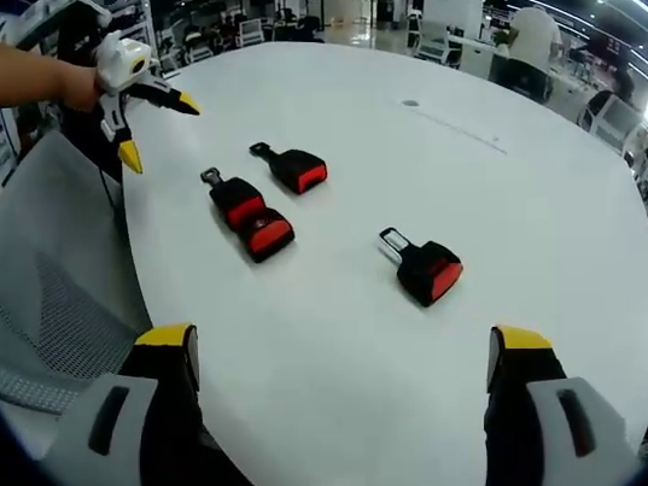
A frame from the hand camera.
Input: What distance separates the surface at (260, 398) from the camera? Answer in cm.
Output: I'd say 17.2 centimeters.
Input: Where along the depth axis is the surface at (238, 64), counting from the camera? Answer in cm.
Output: 90.2 centimeters from the camera.
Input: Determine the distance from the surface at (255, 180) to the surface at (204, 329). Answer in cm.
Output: ~22.0 centimeters
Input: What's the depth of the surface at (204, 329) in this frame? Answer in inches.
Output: The surface at (204, 329) sits about 8.3 inches away.
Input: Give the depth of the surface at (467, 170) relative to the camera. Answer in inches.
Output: It's 14.1 inches away.
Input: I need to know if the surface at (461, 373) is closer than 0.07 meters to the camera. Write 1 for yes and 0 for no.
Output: 0
